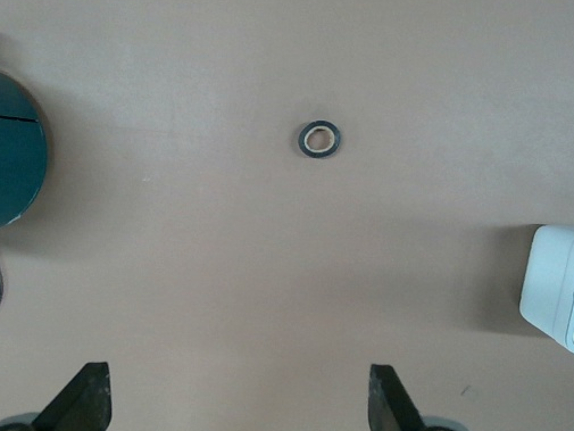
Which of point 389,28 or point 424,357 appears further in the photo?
point 424,357

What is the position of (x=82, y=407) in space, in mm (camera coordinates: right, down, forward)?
(-61, 57, 126)

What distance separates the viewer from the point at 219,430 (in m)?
0.667

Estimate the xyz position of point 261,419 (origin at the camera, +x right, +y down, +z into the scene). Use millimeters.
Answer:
(-39, 313, 666)

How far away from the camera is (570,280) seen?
53.5 centimetres

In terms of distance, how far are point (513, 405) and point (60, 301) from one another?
0.699 m

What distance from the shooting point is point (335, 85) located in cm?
60.6

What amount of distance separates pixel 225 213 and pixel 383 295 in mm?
258

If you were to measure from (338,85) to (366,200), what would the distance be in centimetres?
16.2

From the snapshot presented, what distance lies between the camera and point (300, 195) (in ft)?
2.047

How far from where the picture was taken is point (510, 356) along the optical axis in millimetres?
662

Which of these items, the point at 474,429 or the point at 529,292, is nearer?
the point at 529,292

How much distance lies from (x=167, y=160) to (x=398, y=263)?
359 mm

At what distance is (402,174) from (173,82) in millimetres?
342

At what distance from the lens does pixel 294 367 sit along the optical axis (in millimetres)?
656

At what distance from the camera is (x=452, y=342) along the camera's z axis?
657 millimetres

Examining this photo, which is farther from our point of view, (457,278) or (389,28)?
(457,278)

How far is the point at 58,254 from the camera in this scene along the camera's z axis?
0.625 metres

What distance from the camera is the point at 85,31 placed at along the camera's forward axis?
588 mm

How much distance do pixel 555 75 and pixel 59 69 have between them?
67.5cm

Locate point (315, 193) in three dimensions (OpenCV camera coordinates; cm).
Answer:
(3.9, -3.0, 62.4)
